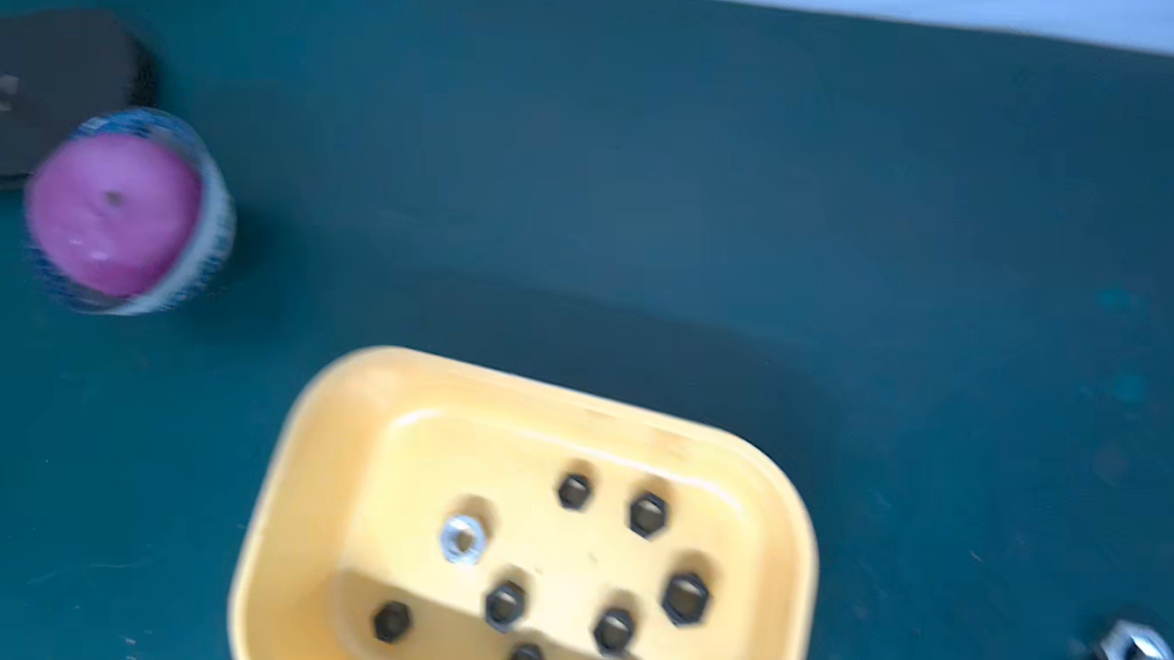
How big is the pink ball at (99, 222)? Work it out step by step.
True span ≈ 8.2 cm
Opposite edges: (61, 271), (162, 145)
Span in the image = sqrt((162 - 61)^2 + (271 - 145)^2) = 161 px
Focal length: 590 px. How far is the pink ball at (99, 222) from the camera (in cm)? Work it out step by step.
Distance = focal length * true span / span in the image = 590 * 8.2 / 161 = 30.0 cm
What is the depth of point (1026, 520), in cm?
29.2
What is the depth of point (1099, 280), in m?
0.310
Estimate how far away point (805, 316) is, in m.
0.329
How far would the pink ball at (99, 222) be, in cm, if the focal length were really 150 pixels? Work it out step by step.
Distance = focal length * true span / span in the image = 150 * 8.2 / 161 = 7.6 cm
